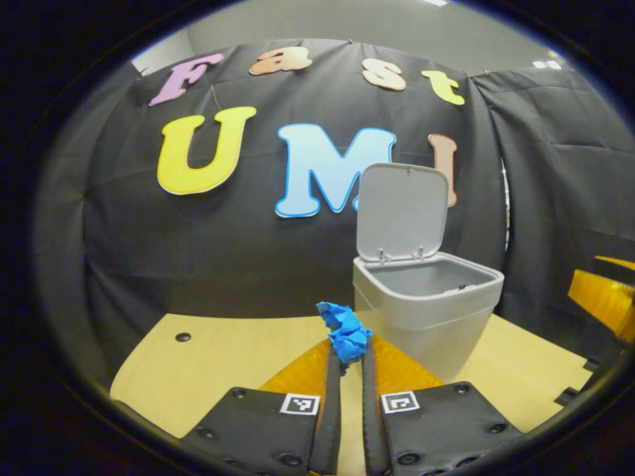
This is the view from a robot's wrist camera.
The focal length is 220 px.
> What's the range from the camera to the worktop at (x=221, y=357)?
42.9 cm.
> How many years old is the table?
The photo can't show how old the table is.
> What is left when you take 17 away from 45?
Taking 17 away from 45 leaves 28.
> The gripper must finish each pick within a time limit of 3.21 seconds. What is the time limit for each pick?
The time limit for each pick is 3.21 seconds.
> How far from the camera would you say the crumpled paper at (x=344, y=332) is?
12.0 cm.
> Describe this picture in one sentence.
A gripper holds something blue and crumpled over a light wooden table, near an open grey bin, with colourful letters on a black cloth behind.
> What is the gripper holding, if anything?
A crumpled blue piece of material
